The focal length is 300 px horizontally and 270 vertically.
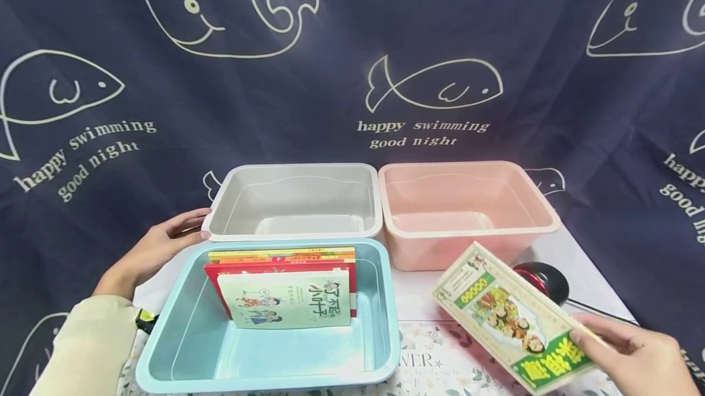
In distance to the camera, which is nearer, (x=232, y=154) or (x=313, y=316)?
(x=313, y=316)

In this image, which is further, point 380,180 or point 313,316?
point 380,180

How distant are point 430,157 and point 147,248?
545 millimetres

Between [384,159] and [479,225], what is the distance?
311mm

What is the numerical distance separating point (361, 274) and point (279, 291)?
15.5 cm

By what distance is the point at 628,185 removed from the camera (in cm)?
55.9

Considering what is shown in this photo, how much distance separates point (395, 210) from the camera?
0.752 m

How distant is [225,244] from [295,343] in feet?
0.766

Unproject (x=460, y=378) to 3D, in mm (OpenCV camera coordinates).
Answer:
(180, 335, 493)

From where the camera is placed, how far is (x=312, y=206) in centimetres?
77.2

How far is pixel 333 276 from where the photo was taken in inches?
19.40

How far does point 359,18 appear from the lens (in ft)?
1.356

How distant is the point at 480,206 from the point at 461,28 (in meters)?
0.445

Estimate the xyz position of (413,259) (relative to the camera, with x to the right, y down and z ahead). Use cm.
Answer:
(12.1, 13.5, 58.9)

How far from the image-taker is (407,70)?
18.61 inches

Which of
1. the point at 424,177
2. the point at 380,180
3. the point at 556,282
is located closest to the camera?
the point at 556,282

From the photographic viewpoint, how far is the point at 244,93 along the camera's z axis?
522mm

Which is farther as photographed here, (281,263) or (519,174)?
(519,174)

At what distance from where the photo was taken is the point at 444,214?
2.436 ft

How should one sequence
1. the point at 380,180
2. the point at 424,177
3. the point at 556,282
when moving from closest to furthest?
the point at 556,282 < the point at 380,180 < the point at 424,177

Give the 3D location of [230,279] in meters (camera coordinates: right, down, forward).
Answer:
(-0.195, 0.146, 0.487)

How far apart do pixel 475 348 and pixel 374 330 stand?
0.182 m

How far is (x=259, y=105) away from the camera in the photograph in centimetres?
54.3
